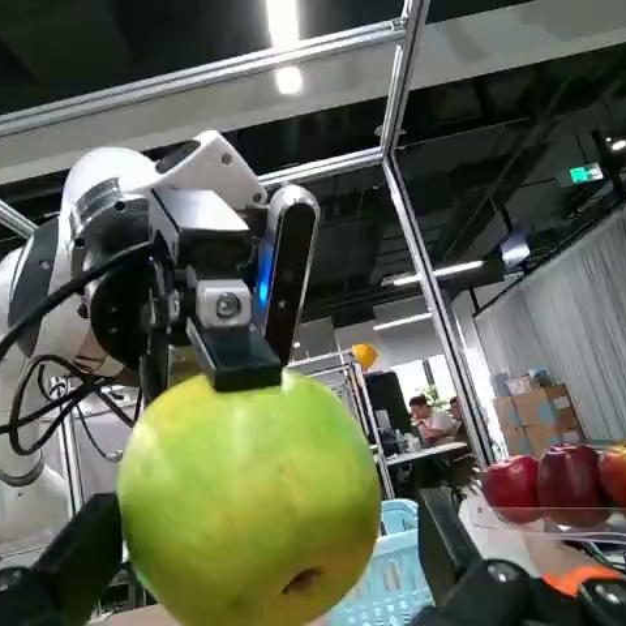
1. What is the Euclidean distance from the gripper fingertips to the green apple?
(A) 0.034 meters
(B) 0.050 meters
(B)
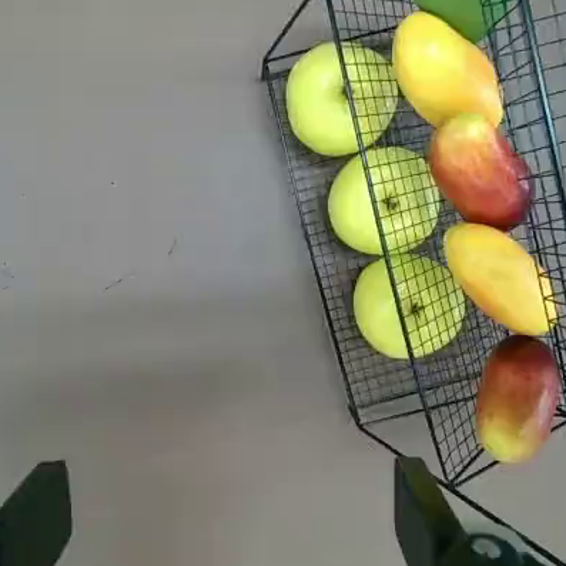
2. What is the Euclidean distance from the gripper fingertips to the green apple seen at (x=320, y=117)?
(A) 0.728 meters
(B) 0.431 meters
(B)
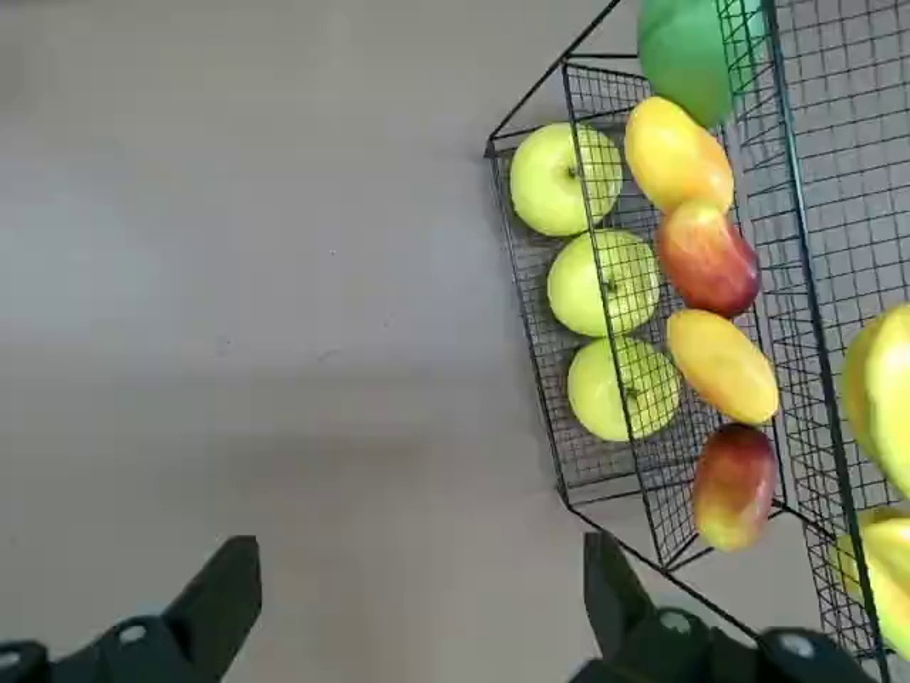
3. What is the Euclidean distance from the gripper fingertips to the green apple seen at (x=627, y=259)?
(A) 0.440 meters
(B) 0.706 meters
(A)
